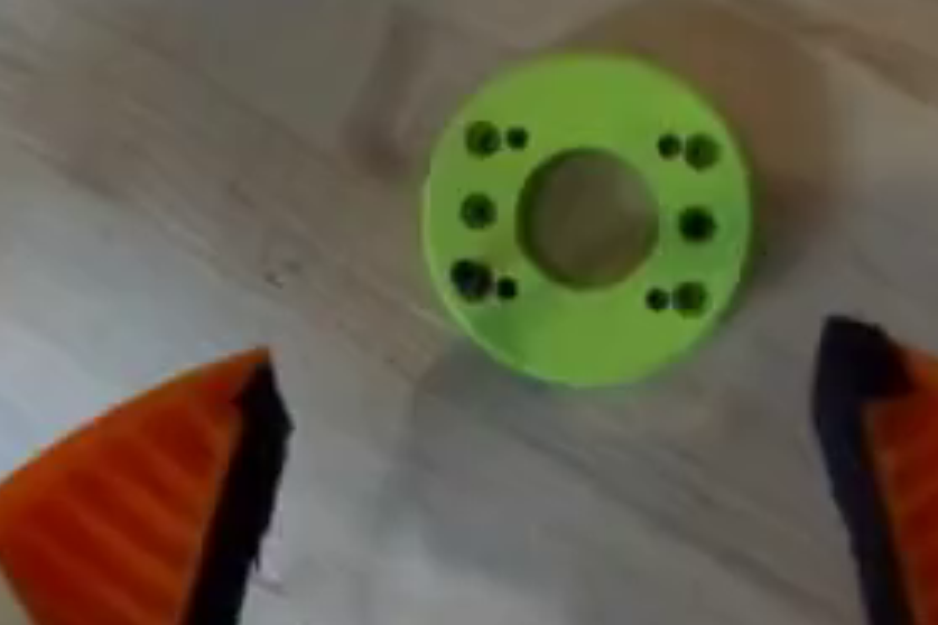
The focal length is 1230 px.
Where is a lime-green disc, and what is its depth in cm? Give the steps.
Position in the image: (590, 216)
Edges: (588, 55), (588, 384)
Span in pixels = 384 - 55 = 329 px
Physical span: about 8.6 cm
Distance = focal length * physical span / span in pixels = 1230 * 8.6 / 329 = 32.2 cm
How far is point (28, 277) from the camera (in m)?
0.363
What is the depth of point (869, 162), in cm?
33.0
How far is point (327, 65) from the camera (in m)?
0.348
